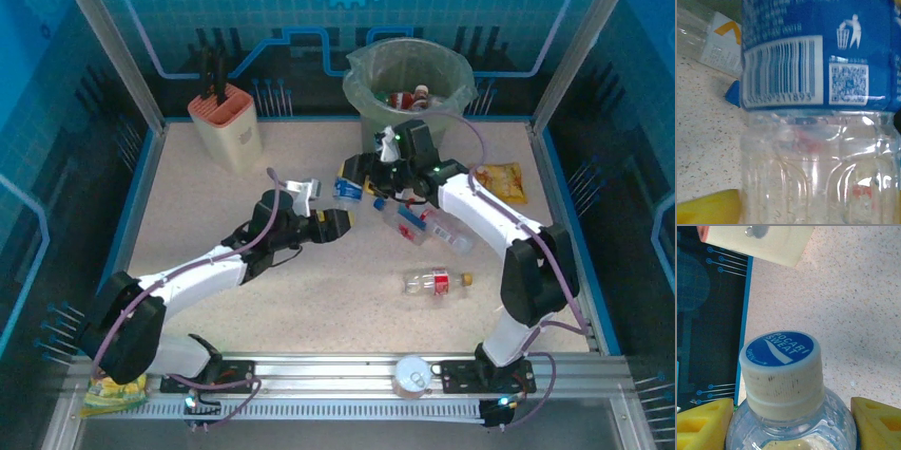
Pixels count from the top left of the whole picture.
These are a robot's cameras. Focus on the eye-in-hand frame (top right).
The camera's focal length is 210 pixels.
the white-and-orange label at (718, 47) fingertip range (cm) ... 22.4
